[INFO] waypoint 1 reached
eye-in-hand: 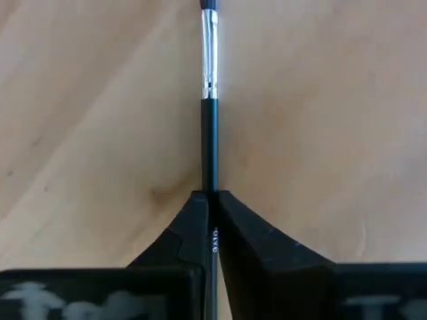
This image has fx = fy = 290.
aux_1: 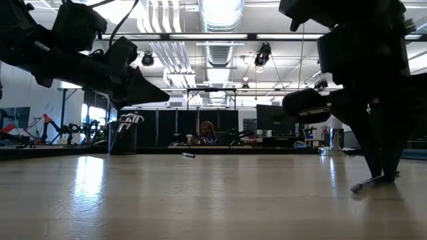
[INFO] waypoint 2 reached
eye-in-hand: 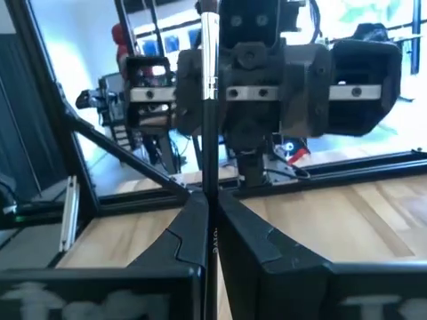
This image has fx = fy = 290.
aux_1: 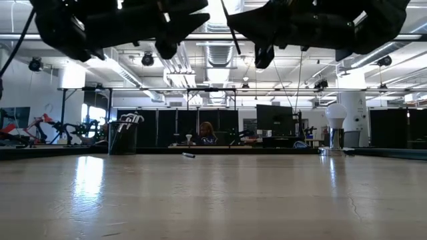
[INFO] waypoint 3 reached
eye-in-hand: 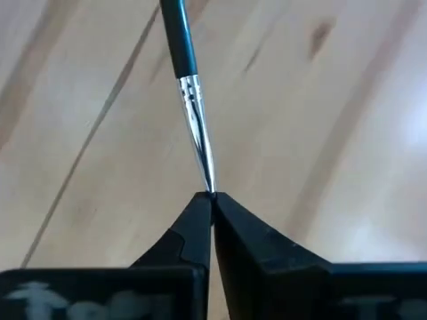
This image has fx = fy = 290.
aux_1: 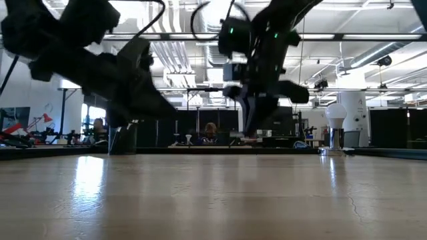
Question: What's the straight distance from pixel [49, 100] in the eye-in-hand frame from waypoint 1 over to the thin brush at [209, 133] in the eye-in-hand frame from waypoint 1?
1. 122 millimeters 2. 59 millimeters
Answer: 2

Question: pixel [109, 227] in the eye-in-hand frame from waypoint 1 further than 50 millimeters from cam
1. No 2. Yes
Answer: 2

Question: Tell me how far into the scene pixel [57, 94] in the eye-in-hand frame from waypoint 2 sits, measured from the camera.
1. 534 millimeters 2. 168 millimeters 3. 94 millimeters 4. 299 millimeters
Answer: 1

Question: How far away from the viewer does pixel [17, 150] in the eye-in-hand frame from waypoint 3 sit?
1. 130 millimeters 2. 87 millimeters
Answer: 1

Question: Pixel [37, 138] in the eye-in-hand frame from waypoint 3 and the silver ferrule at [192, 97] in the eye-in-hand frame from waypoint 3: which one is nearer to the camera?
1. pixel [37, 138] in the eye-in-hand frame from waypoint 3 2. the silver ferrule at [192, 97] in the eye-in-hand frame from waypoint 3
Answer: 2

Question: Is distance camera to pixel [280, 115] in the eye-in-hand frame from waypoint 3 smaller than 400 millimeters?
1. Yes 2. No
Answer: 1

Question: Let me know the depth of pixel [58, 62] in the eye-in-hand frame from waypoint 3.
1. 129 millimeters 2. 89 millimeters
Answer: 1

